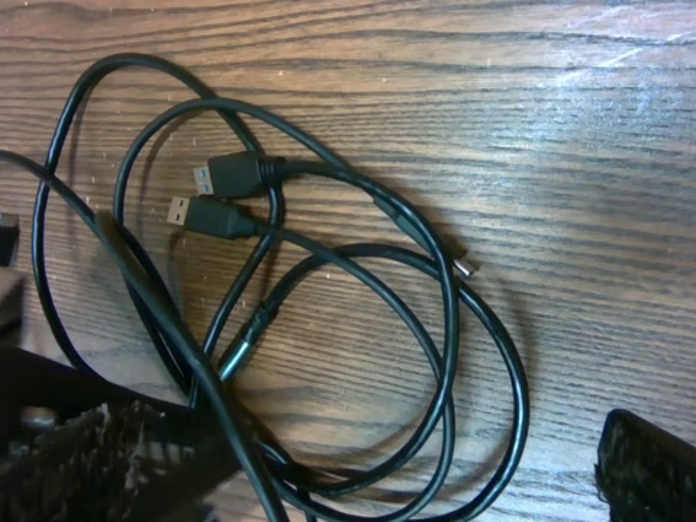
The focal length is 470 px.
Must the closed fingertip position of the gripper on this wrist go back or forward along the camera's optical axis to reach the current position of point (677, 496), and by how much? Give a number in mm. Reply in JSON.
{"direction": "back", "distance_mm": 25}

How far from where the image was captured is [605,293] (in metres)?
0.138

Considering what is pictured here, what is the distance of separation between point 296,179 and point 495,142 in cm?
7.4

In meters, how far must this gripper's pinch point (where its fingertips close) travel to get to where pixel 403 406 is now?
0.083

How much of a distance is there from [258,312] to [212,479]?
0.065m

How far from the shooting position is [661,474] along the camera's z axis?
7.3cm

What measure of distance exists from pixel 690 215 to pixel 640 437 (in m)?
0.077

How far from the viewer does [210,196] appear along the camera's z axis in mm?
192

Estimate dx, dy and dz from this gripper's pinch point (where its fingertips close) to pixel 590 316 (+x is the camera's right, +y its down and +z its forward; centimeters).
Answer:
(7.0, -1.7, 4.6)

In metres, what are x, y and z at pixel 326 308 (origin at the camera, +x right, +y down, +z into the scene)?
(-0.008, 0.018, 0.182)

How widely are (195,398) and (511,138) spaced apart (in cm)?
16.4

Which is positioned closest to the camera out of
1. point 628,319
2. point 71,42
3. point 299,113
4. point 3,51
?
point 628,319

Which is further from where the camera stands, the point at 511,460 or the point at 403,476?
the point at 403,476

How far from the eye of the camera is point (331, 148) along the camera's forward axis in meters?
0.170

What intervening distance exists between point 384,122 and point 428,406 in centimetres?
10.2

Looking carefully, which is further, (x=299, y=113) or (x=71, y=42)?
(x=71, y=42)

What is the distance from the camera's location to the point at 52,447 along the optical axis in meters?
0.073

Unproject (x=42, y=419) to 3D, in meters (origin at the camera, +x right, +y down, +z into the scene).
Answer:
(-0.083, 0.043, 0.131)

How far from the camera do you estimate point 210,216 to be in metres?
0.187

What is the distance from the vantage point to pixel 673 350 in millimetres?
132

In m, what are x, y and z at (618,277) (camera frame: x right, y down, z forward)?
(0.081, 0.005, 0.135)

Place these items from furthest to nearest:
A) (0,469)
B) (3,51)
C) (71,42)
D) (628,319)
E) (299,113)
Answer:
(3,51)
(71,42)
(299,113)
(628,319)
(0,469)

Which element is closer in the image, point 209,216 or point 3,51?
point 209,216

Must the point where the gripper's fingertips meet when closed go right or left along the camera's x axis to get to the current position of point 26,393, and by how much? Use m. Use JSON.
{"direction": "left", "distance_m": 0.091}

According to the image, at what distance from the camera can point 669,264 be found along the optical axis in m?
0.129

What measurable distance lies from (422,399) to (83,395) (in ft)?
0.359

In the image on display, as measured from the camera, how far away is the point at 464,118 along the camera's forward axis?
0.148m
